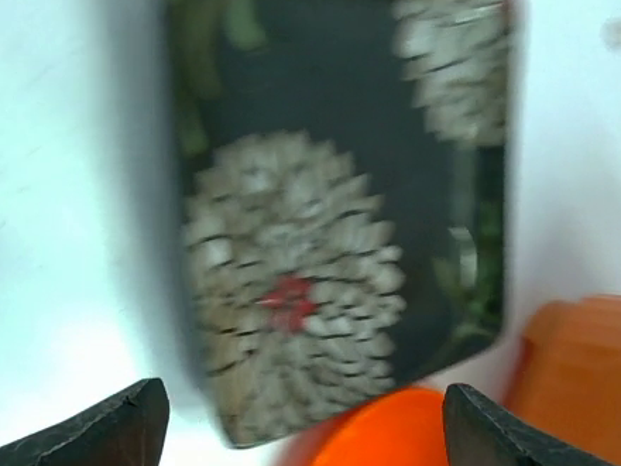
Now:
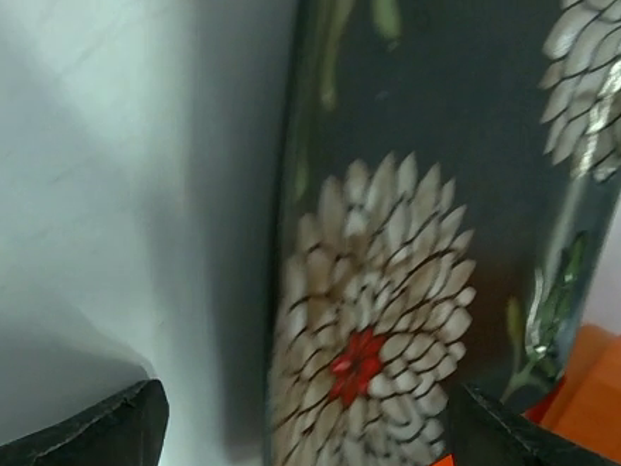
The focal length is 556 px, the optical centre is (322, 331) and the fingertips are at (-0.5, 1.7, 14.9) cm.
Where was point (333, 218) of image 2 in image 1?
[239, 176]
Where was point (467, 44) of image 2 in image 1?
[329, 48]
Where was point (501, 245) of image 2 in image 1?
[413, 209]
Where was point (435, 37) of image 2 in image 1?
[298, 44]
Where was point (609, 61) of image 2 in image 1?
[471, 53]
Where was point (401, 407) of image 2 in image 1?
[344, 347]
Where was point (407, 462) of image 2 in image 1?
[356, 392]
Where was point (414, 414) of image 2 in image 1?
[359, 354]
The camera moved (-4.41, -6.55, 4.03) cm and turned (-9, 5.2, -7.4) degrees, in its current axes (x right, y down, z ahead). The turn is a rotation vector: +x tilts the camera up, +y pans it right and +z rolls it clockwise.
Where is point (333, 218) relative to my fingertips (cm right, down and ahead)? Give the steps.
Same point in image 1: (239, 176)
Lens distortion: small
Corrected for the turn = (239, 176) rotated by (9, -5.2, 7.4) degrees = (208, 59)
Disparity in y = 59 - 218 = -159 px
Pixels from centre = 59 - 331 = -272 px
Depth = (focal length · move down - pixels from centre · move ahead) / disparity = (556 · (-6.55) - (-272) · 4.03) / (-159) = (-3641.8 - (-1096.16)) / (-159) = -2545.64 / (-159) = 16.0 cm
Right of the camera = (x - centre x) · depth / focal length = (333 - 322) · 16.0 / 556 = 0.3 cm
Down from the camera = (y - centre y) · depth / focal length = (218 - 331) · 16.0 / 556 = -3.3 cm
Offset = (right, down, depth) - fingertips = (0.3, -3.3, 16.0) - (-0.5, 1.7, 14.9) = (0.8, -5.0, 1.1) cm
Is that point where the fingertips would close? no
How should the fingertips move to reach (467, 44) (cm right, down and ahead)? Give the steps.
Same point in image 1: (329, 48)
Lens distortion: small
Corrected for the turn = (329, 48) rotated by (9, -5.2, 7.4) degrees = (323, -72)
Disparity in x = 323 - 467 = -144 px
Pixels from centre = 323 - 322 = 1 px
Depth = (focal length · move right - pixels from centre · move ahead) / disparity = (556 · (-4.41) - 1 · 4.03) / (-144) = (-2451.96 - 4.03) / (-144) = -2455.99 / (-144) = 17.1 cm
Right of the camera = (x - centre x) · depth / focal length = (467 - 322) · 17.1 / 556 = 4.5 cm
Down from the camera = (y - centre y) · depth / focal length = (44 - 331) · 17.1 / 556 = -8.8 cm
Offset = (right, down, depth) - fingertips = (4.5, -8.8, 17.1) - (-0.5, 1.7, 14.9) = (5.0, -10.5, 2.2) cm
Is that point where the fingertips would close? no
